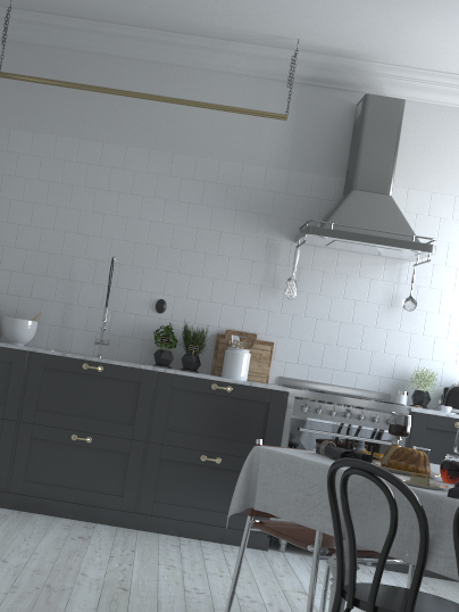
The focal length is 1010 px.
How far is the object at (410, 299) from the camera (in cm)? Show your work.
Edge pixels: (415, 264), (409, 311)
Real span ≈ 32.8 cm
Apparent span = √((415 − 409)² + (311 − 264)²) = 47 px
Distance from the camera = focal length × real span ÷ apparent span = 1010 × 32.8 ÷ 47 = 704.9 cm
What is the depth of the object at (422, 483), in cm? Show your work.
Edge pixels: (396, 477), (448, 485)
Real span ≈ 18.1 cm
Apparent span = √((448 − 396)² + (485 − 477)²) = 53 px
Distance from the camera = focal length × real span ÷ apparent span = 1010 × 18.1 ÷ 53 = 344.9 cm
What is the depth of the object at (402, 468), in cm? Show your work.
Edge pixels: (373, 463), (430, 463)
Real span ≈ 21.6 cm
Apparent span = 430 − 373 = 57 px
Distance from the camera = focal length × real span ÷ apparent span = 1010 × 21.6 ÷ 57 = 382.7 cm
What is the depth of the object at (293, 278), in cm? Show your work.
Edge pixels: (299, 245), (288, 299)
Real span ≈ 38.2 cm
Apparent span = √((299 − 288)² + (299 − 245)²) = 55 px
Distance from the camera = focal length × real span ÷ apparent span = 1010 × 38.2 ÷ 55 = 701.5 cm
